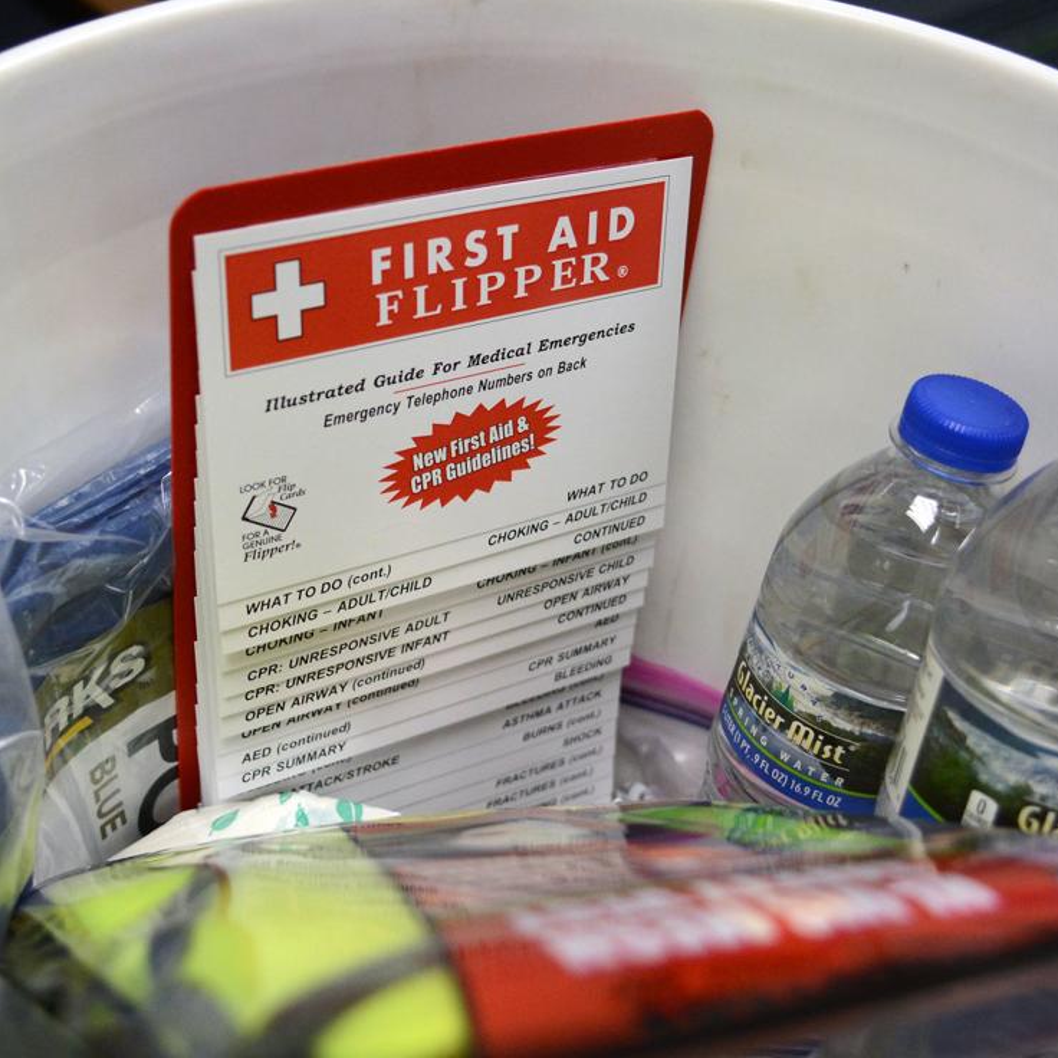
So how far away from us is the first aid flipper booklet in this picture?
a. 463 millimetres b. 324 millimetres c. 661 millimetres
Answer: a
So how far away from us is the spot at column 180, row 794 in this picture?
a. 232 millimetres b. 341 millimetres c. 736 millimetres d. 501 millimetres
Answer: d
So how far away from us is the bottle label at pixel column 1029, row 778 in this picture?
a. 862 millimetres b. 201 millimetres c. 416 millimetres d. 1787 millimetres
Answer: c
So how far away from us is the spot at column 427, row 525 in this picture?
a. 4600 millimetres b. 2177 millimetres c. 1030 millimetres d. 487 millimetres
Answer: d
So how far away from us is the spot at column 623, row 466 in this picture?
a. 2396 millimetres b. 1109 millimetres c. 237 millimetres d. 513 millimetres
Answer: d
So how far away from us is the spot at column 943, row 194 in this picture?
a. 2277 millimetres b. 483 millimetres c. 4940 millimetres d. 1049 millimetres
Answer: b
